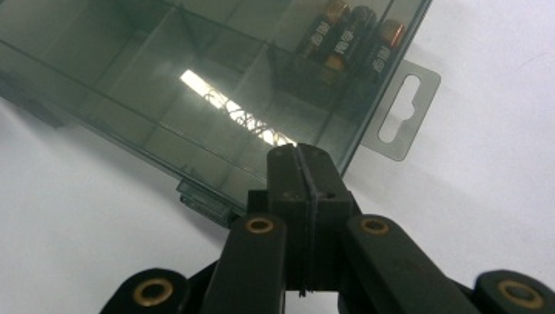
camera to the spot at x=65, y=120 distance pls
[millimetres] No need to be exact. Return JSON. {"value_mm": 184}
How far away from the viewer does the small latch seen at x=204, y=197 sit in millimetres? No need to be exact. Return JSON. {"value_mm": 131}
Report the depth value at the spot at x=466, y=96. [millimetres] No need to be exact. Return JSON. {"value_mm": 172}
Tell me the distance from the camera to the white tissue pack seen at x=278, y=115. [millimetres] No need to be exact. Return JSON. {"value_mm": null}
